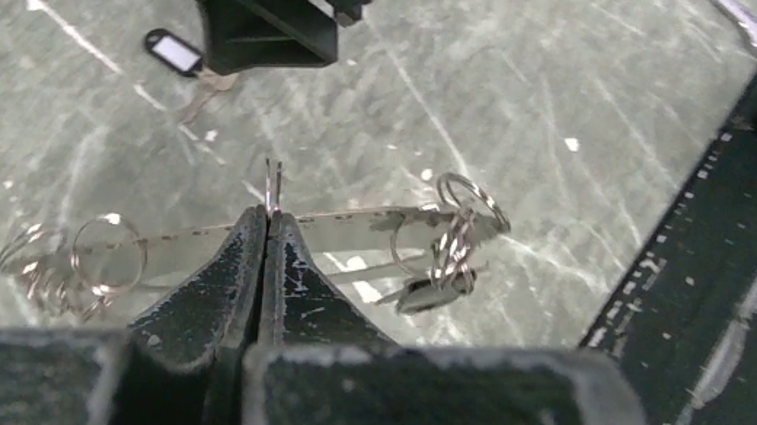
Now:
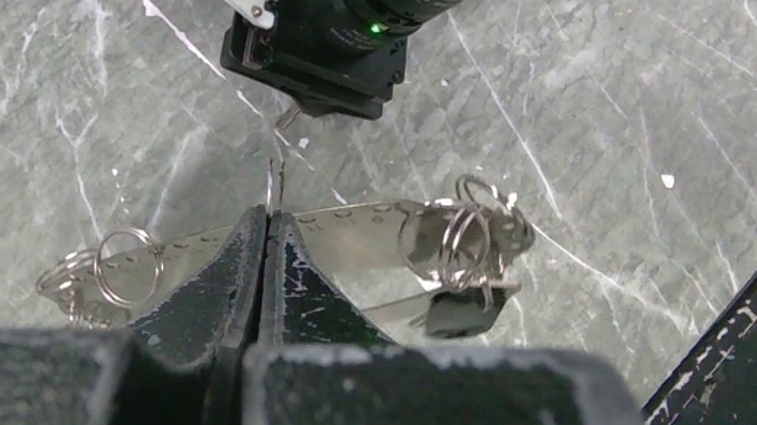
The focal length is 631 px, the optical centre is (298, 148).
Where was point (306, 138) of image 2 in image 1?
[213, 131]
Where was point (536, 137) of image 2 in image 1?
[445, 111]
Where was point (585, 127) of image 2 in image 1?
[492, 97]
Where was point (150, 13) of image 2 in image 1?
[33, 7]
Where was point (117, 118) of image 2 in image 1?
[5, 125]
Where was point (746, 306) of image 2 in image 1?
[648, 259]
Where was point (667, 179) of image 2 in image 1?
[571, 143]
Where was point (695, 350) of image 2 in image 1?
[606, 306]
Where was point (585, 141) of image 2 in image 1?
[493, 112]
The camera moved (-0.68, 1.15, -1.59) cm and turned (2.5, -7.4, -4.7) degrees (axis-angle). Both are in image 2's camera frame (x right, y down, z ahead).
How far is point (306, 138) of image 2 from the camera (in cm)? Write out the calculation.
Same point in image 1: (213, 131)
Lens distortion: small
With the camera's turn undone = (213, 131) rotated by (-2.5, 7.4, 4.7) degrees = (295, 155)
Disparity in y = 155 - 138 = 17 px
Pixels from centre = 155 - 148 = 7 px
Depth = (focal length · move down - pixels from centre · move ahead) / disparity = (631 · 1.15 - 7 · (-1.59)) / 17 = (725.65 - (-11.13)) / 17 = 736.78 / 17 = 43.3 cm
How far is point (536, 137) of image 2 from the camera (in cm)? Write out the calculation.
Same point in image 1: (445, 111)
Lens distortion: small
With the camera's turn undone = (445, 111) rotated by (-2.5, 7.4, 4.7) degrees = (535, 154)
Disparity in y = 154 - 137 = 17 px
Pixels from centre = 154 - 148 = 6 px
Depth = (focal length · move down - pixels from centre · move ahead) / disparity = (631 · 1.15 - 6 · (-1.59)) / 17 = (725.65 - (-9.54)) / 17 = 735.19 / 17 = 43.2 cm
